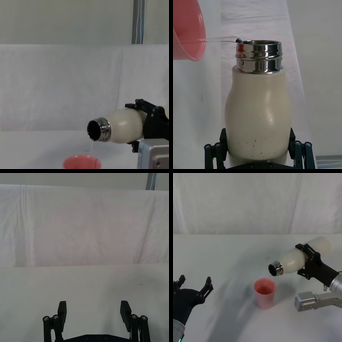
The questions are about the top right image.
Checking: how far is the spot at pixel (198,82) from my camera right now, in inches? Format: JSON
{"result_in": 12.6}
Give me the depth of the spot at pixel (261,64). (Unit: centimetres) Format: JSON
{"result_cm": 11.8}
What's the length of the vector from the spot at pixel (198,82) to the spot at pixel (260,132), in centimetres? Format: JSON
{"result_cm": 23.9}
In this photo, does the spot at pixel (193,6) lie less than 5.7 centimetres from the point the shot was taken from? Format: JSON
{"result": false}
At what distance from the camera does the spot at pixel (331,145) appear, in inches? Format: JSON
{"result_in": 28.0}
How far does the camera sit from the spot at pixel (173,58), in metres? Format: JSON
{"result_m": 0.118}
